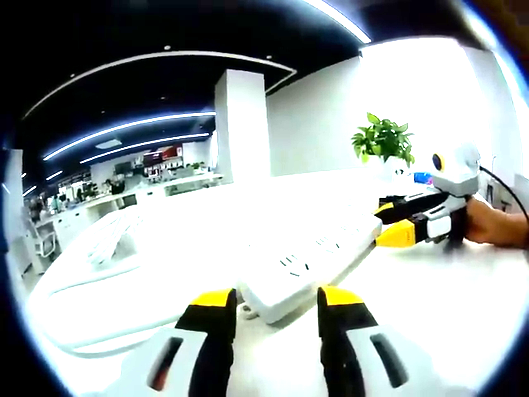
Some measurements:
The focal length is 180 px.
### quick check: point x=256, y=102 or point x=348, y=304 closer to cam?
point x=348, y=304

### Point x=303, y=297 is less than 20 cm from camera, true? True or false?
true

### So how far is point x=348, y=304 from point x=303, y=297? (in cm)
around 4.0 cm

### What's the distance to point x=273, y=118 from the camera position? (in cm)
around 360.6 cm

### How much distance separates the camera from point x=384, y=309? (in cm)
around 9.7 cm

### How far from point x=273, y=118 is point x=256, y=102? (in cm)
around 100.4 cm

